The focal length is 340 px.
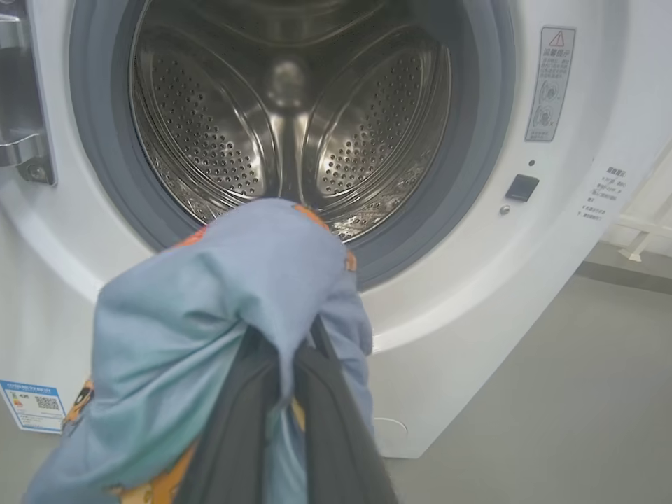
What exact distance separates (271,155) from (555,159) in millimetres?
390

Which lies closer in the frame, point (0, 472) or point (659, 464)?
point (0, 472)

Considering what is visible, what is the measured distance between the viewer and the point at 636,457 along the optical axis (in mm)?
701

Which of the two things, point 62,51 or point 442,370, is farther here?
point 442,370

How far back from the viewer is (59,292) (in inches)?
10.92

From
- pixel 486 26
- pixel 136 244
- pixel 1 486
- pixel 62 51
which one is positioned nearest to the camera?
pixel 62 51

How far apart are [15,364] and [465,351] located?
1.608 feet

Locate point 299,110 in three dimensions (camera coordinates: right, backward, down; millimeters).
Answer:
(-57, -523, -218)

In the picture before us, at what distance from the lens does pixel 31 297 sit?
27.6 centimetres

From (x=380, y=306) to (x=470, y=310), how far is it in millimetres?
90

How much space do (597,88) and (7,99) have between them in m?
0.399

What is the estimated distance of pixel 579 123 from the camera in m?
0.280

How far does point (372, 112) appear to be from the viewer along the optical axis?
533mm

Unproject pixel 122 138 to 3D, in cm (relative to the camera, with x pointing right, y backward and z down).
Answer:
(-15.4, -23.0, -8.2)

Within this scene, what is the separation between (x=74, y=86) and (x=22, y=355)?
290mm

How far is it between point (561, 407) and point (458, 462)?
1.037 feet

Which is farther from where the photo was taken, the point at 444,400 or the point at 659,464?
the point at 659,464

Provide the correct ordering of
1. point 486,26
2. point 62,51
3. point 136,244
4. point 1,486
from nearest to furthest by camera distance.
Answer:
point 62,51 → point 486,26 → point 136,244 → point 1,486

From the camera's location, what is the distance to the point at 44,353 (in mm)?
318

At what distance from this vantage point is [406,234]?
330 millimetres

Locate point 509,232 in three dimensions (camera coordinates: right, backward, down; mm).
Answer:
(157, -334, -18)

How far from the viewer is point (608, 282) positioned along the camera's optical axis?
1351 millimetres

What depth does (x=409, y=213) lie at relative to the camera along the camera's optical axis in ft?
1.089
